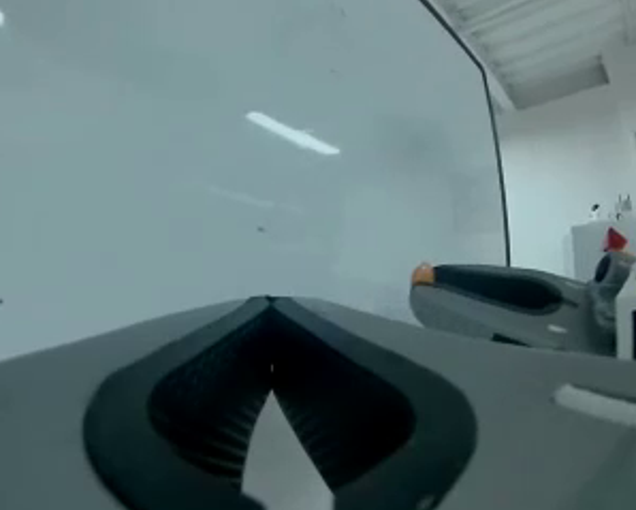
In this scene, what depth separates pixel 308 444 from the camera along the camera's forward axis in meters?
0.112

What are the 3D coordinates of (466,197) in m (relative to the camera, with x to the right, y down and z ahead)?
(0.234, -0.080, 0.491)

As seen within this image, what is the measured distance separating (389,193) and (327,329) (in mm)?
260

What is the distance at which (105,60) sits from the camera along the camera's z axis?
0.134m

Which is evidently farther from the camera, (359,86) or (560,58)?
(560,58)

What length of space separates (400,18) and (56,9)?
0.444 metres

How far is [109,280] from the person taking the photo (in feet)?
0.502

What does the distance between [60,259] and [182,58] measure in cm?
14.2

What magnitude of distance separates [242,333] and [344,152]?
22.0 centimetres

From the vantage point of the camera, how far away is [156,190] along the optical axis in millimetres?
166

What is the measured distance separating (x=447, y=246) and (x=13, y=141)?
0.450m

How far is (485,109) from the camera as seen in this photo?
63.1 cm

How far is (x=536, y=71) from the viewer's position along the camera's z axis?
8.201 feet

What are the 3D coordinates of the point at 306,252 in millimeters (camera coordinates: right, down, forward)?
(-9, -1, 250)

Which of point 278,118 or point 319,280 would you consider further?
point 319,280

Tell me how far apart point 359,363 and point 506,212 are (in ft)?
2.330

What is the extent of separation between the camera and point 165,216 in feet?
0.563

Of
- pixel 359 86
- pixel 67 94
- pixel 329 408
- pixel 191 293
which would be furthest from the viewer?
pixel 359 86

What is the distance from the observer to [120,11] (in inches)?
5.24

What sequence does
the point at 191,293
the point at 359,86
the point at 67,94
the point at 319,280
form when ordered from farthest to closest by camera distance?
the point at 359,86
the point at 319,280
the point at 191,293
the point at 67,94

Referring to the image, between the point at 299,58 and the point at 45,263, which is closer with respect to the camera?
the point at 45,263

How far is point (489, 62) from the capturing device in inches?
94.50

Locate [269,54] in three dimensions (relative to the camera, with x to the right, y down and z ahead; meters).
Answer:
(-0.036, -0.156, 0.217)
